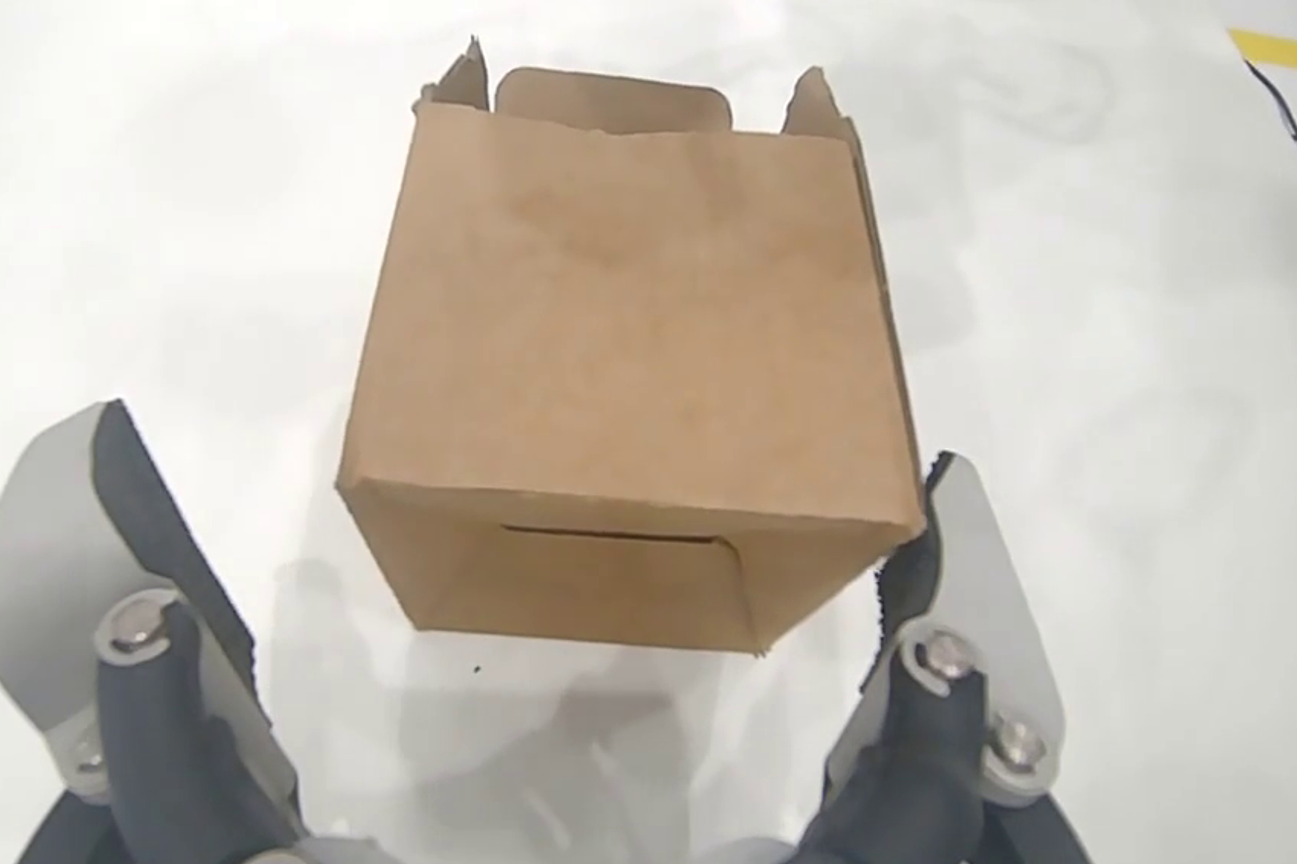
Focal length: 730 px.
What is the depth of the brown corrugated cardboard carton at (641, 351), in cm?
10.3
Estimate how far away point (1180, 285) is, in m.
0.23
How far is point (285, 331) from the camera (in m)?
0.21
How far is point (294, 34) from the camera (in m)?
0.27
